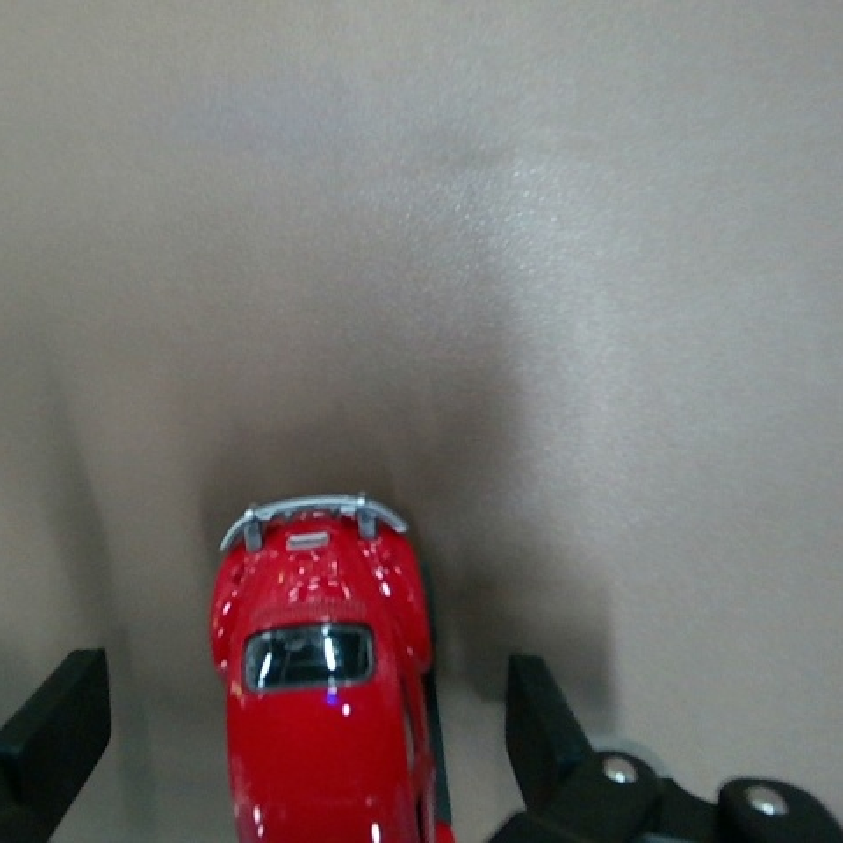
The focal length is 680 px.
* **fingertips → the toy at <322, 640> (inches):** 1.9
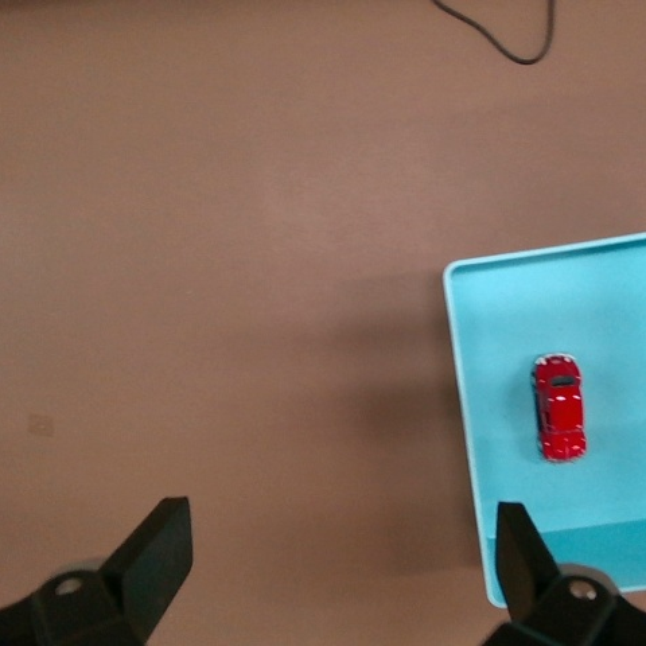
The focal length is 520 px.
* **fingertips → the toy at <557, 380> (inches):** 15.6
